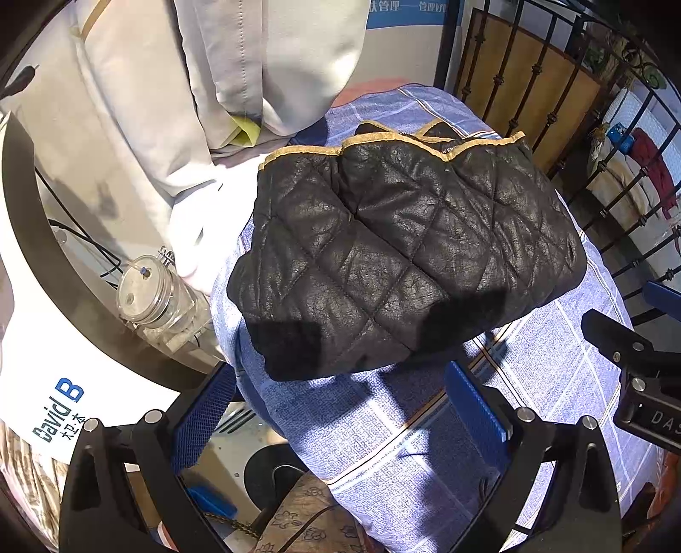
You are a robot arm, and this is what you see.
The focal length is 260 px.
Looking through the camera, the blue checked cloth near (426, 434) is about 0.276 meters away.
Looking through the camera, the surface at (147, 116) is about 0.214 meters away.
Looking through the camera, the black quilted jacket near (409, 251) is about 0.240 meters away.
